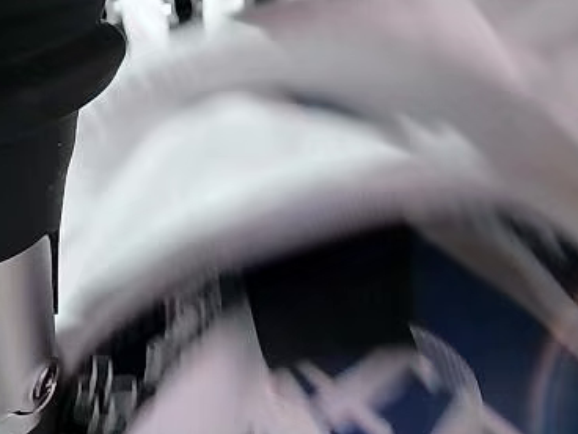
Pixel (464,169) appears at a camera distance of 12 cm.
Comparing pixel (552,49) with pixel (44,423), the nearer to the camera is pixel (44,423).
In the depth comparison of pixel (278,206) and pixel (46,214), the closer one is pixel (46,214).
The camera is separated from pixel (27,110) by 5 cm.
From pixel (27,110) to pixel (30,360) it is 4 cm.
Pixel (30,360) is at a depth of 6 cm.
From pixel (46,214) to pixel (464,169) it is 9 cm.
